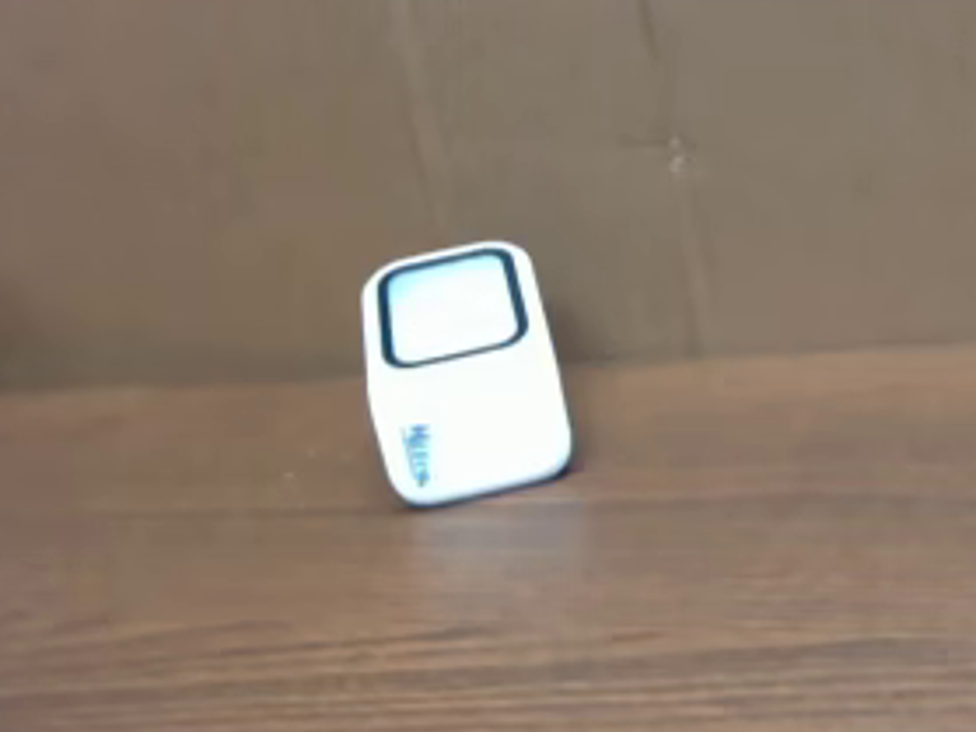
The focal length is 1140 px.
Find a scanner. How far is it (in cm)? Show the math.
Position in the image: (463, 366)
Endpoints: (369, 397), (555, 350)
Size in the image = sqrt((555 - 369)**2 + (397 - 350)**2) = 192 px
Actual size ~ 9.0 cm
Distance from the camera = focal length * actual size / size in the image = 1140 * 9.0 / 192 = 53.4 cm
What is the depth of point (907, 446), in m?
0.518
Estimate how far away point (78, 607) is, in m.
0.520
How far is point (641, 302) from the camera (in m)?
0.654
